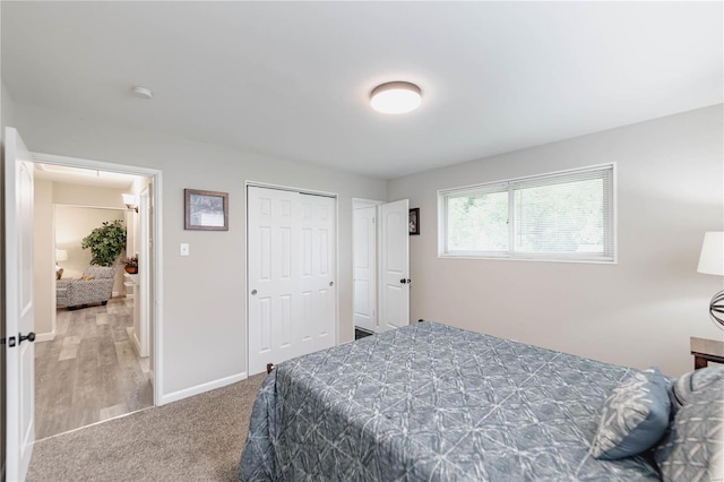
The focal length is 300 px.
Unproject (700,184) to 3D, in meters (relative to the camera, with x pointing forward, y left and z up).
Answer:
(2.22, -2.47, 0.41)

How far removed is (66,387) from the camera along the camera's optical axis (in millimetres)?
2934

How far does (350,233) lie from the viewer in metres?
4.10

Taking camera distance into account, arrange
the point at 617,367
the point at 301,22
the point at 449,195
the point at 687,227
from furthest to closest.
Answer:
the point at 449,195, the point at 687,227, the point at 617,367, the point at 301,22

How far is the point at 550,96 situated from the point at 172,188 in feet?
10.0

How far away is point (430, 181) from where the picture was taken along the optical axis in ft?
13.2

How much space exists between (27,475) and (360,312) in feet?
12.4

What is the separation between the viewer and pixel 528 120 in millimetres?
2428

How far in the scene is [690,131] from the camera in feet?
7.40

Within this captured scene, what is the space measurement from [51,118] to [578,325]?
4.55 m

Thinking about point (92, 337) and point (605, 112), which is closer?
point (605, 112)

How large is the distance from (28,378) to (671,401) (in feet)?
10.9

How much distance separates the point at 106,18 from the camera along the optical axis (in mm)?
1315

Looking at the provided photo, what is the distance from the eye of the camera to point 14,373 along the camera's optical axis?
4.95ft

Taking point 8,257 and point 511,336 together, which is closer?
point 8,257

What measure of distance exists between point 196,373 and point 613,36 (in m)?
3.76

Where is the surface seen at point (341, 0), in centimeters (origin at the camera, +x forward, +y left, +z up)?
(123, 8, 97)

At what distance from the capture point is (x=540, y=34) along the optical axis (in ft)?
4.66

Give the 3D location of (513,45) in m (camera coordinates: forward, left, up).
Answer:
(1.50, -0.75, 0.97)

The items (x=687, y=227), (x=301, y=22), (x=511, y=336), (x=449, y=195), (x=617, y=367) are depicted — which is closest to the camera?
(x=301, y=22)

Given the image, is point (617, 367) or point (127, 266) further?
point (127, 266)

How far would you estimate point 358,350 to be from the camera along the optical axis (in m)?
2.03

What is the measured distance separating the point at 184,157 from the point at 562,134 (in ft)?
11.2
